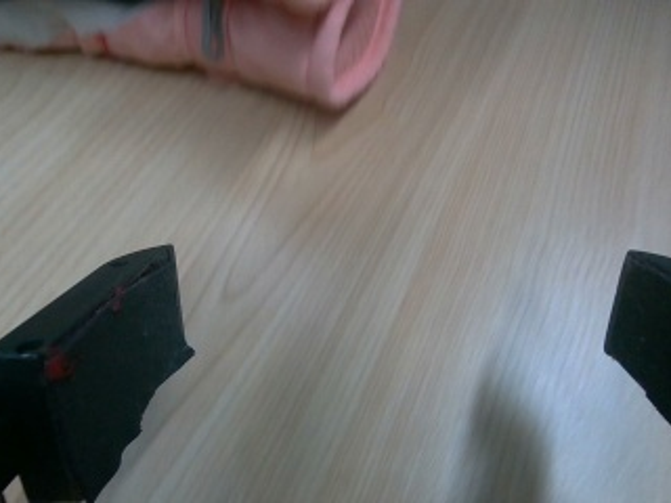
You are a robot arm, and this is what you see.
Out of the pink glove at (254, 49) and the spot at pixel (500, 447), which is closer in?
The spot at pixel (500, 447).

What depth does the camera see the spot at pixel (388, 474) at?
10.5 cm.

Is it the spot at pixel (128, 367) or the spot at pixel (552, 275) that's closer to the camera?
The spot at pixel (128, 367).

